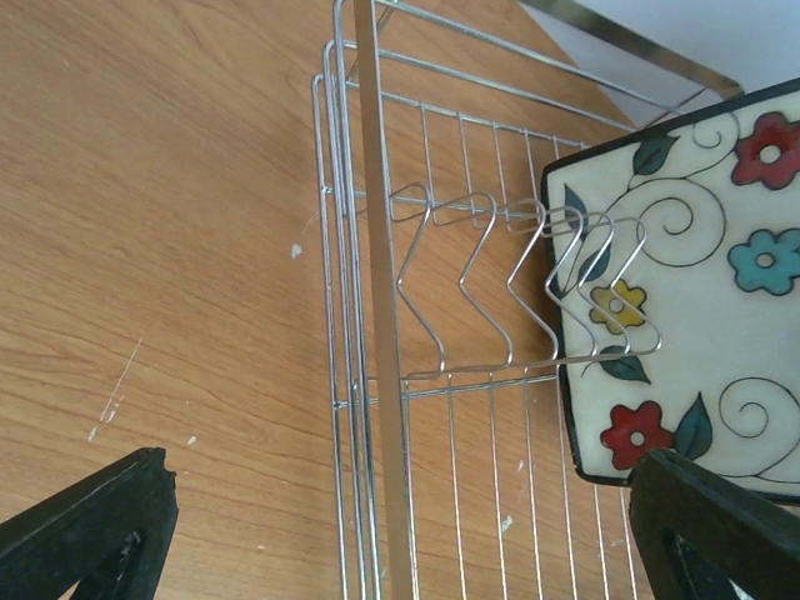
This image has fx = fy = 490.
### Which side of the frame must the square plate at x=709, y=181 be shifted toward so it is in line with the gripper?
Left

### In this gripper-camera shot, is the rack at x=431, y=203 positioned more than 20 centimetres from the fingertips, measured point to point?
Yes

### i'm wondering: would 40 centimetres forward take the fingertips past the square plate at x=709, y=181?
Yes

